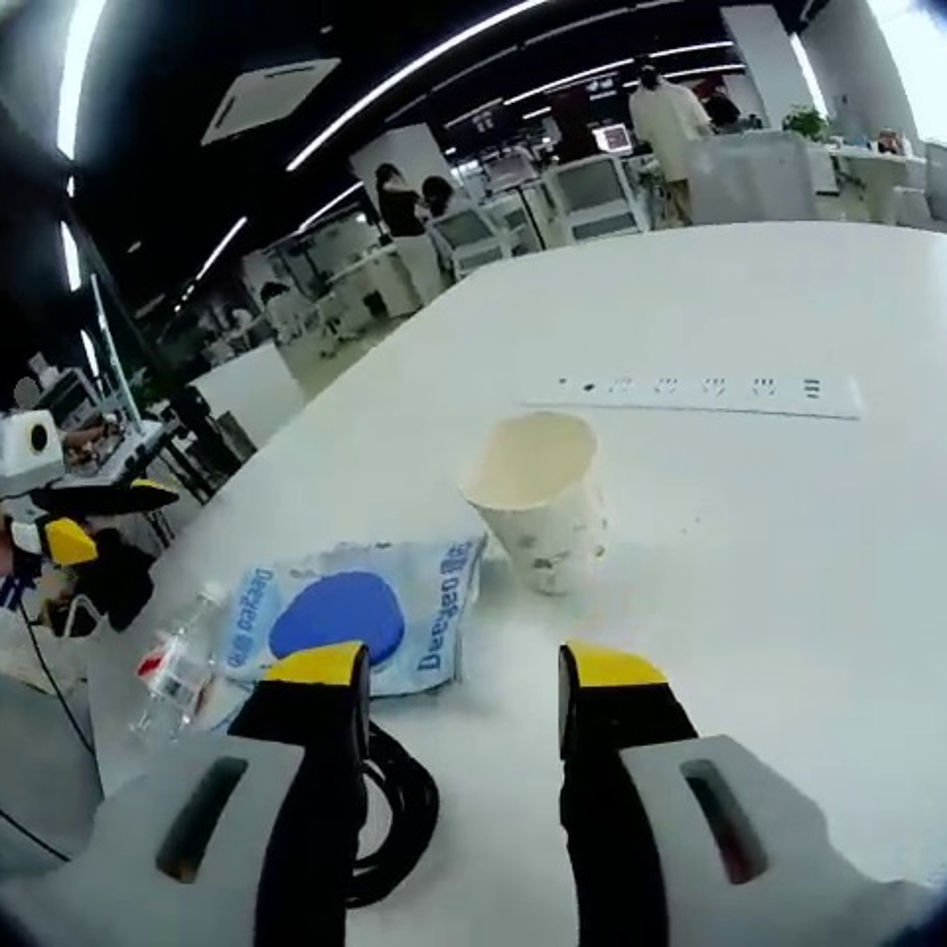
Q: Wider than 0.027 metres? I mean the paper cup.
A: Yep.
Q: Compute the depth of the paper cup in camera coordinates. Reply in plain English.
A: Somewhere near 0.164 metres.
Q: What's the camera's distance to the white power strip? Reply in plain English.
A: It's 0.249 metres away.
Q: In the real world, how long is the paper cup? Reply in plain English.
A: About 0.092 metres, I think.
